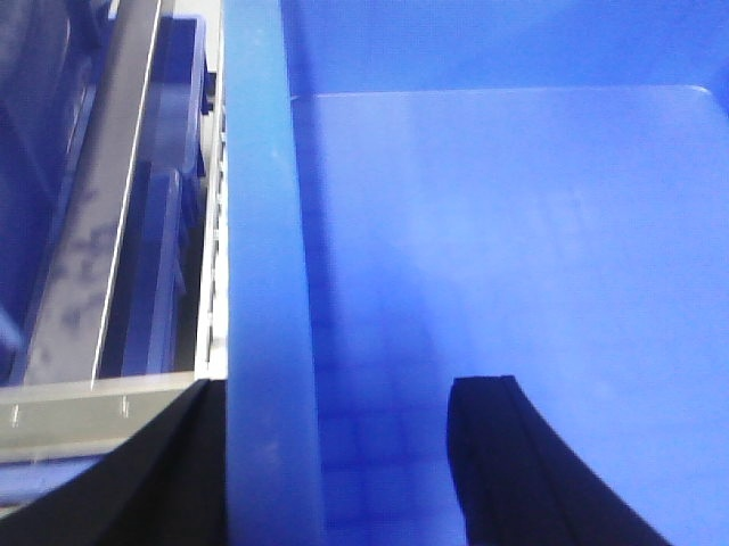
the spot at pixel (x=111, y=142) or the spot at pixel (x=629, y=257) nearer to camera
Closer: the spot at pixel (x=629, y=257)
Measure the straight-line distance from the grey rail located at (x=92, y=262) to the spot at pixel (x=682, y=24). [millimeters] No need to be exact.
It's about 371 mm.
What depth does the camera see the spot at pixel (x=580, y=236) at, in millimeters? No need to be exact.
Depth: 312 mm.
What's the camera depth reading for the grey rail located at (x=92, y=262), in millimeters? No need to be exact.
Roughly 342 mm from the viewpoint.
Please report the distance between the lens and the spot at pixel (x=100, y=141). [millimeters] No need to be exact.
Maybe 396 mm.
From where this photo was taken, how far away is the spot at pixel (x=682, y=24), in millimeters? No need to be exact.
About 320 mm from the camera.
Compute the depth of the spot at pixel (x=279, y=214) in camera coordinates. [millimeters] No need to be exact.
Its depth is about 131 mm.
